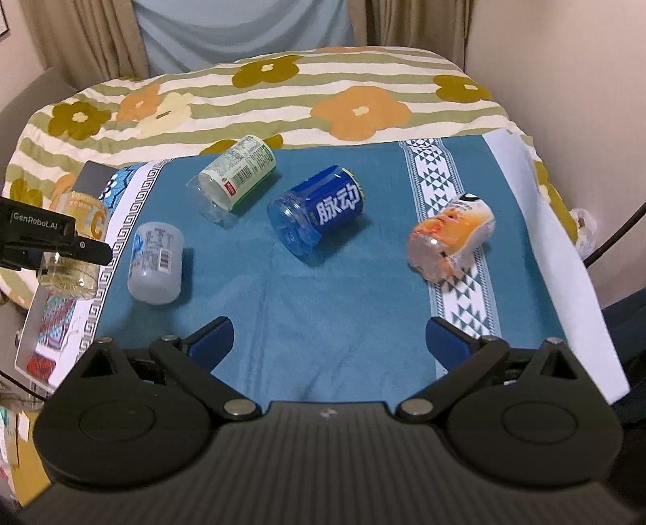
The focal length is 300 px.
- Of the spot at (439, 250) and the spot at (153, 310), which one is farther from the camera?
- The spot at (153, 310), it's more distant.
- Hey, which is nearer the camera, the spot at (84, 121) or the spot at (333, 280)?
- The spot at (333, 280), I think.
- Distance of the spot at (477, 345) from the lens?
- Its depth is about 8.9cm.
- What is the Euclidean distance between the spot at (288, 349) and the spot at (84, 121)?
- Just about 133.0cm.
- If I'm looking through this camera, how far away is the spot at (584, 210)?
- Somewhere near 60.2cm.
